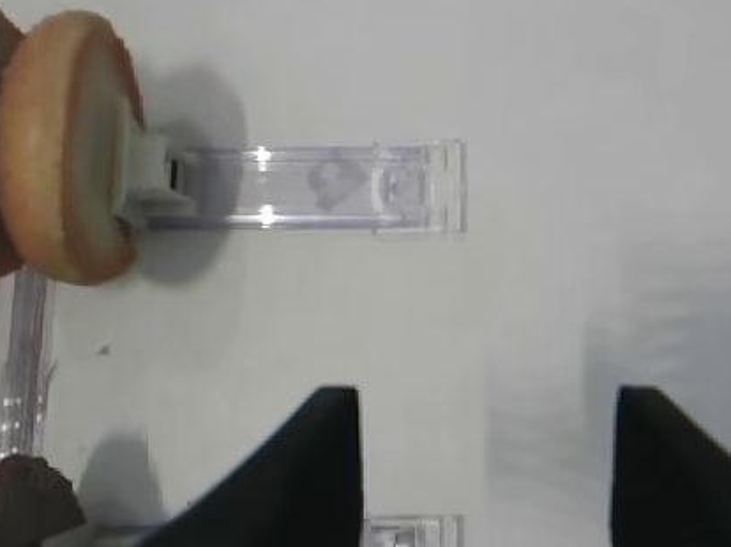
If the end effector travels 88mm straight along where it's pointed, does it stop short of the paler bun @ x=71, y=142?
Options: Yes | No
Yes

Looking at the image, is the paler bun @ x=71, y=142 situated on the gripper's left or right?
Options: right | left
left

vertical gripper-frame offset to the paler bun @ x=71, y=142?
6mm up.

